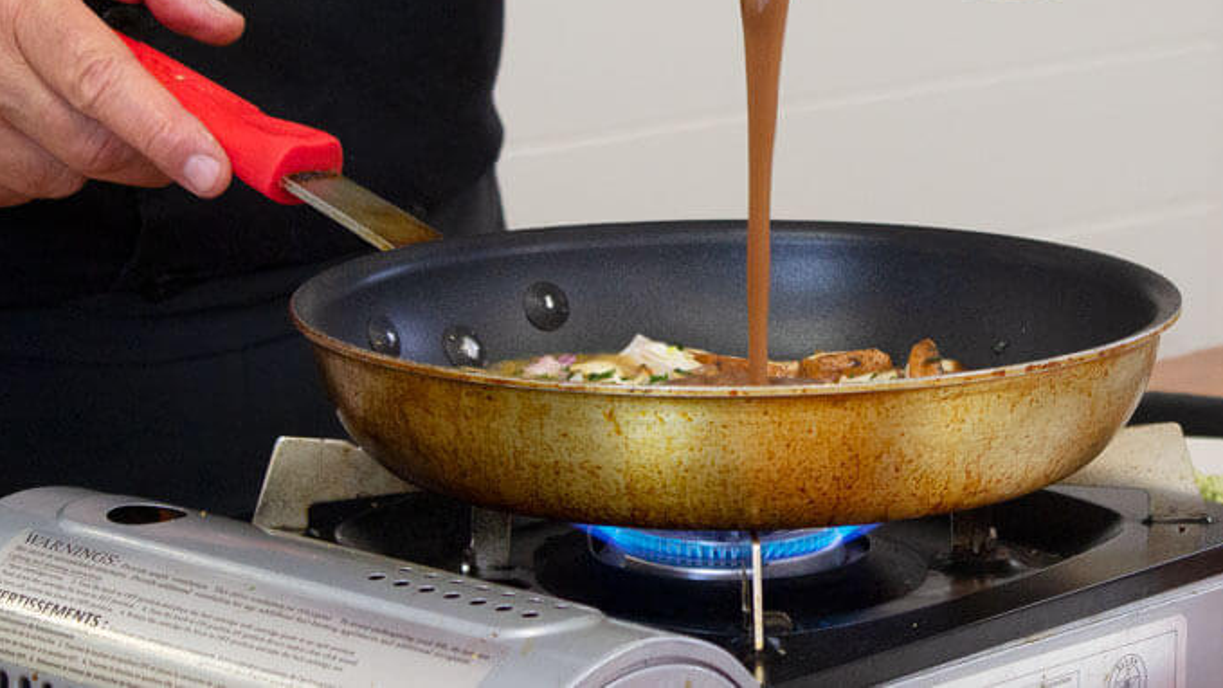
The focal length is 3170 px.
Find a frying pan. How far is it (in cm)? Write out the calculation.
Location: (746, 434)
Endpoints: (299, 326), (1142, 384)
Apparent span = sqrt((1142 - 299)^2 + (384 - 326)^2) = 845 px
Actual span ≈ 26.3 cm
Depth = focal length * actual span / apparent span = 3170 * 26.3 / 845 = 98.7 cm
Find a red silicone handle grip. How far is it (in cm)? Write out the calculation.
Location: (245, 128)
Endpoints: (116, 33), (341, 172)
Apparent span = sqrt((341 - 116)^2 + (172 - 33)^2) = 264 px
Actual span ≈ 9.2 cm
Depth = focal length * actual span / apparent span = 3170 * 9.2 / 264 = 110.5 cm
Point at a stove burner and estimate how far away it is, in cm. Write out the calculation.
Location: (721, 550)
Endpoints: (591, 550), (872, 525)
Apparent span = sqrt((872 - 591)^2 + (550 - 525)^2) = 282 px
Actual span ≈ 9.1 cm
Depth = focal length * actual span / apparent span = 3170 * 9.1 / 282 = 102.3 cm
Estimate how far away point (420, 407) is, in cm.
97.4
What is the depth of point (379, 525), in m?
1.070
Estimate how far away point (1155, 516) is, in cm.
103.8
